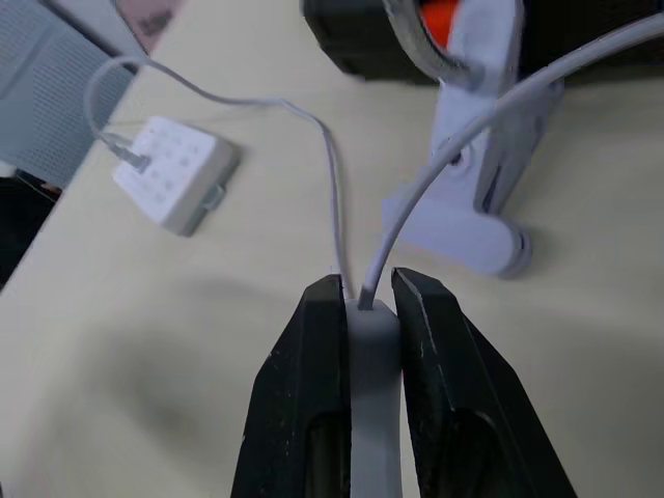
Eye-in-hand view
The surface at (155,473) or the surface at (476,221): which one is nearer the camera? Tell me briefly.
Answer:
The surface at (476,221), I think.
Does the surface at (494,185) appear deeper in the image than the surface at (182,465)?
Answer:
No
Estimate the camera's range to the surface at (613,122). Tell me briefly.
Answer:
About 178 mm.
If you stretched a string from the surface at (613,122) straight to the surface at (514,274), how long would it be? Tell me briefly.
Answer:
Estimated: 81 mm.
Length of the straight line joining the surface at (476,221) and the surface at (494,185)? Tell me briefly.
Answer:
approx 21 mm
